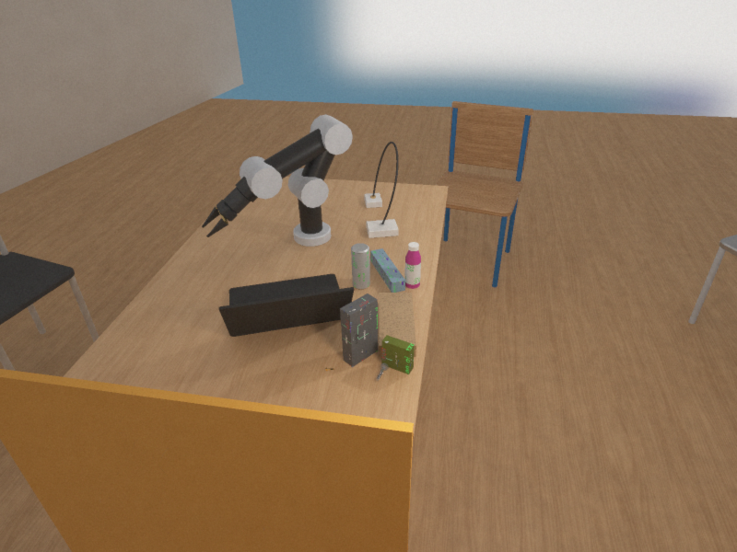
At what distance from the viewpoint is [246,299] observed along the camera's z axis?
5.017ft

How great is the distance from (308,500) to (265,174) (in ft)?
2.995

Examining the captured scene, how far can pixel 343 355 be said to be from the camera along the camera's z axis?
1319 millimetres

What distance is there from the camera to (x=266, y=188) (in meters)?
1.575

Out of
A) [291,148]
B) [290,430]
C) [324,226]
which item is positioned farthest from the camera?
[324,226]

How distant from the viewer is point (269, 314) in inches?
51.86

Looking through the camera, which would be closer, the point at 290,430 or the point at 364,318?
the point at 290,430

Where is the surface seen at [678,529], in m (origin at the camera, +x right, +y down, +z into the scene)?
(1.016, 0.832, 1.737)

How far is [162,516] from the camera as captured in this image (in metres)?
1.209

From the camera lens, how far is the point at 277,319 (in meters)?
1.365

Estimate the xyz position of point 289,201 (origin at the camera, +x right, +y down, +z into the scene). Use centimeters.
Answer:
(-30.8, -29.0, 207.0)

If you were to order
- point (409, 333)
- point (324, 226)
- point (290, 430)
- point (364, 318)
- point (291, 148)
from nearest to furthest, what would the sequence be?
point (290, 430) < point (364, 318) < point (409, 333) < point (291, 148) < point (324, 226)

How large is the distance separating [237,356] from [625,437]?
155.4cm

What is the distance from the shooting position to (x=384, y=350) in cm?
128.1

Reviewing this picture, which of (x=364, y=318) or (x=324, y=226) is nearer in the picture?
(x=364, y=318)

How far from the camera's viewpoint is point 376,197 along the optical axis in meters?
2.032

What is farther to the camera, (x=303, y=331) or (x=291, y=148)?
(x=291, y=148)

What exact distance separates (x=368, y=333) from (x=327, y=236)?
589mm

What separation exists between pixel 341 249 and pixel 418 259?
34.0 cm

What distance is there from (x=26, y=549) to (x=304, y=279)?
4.189ft

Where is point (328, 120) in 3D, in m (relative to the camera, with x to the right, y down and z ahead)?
(-0.124, -0.481, 1.641)

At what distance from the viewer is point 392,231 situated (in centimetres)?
182.3

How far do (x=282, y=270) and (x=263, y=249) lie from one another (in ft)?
0.483
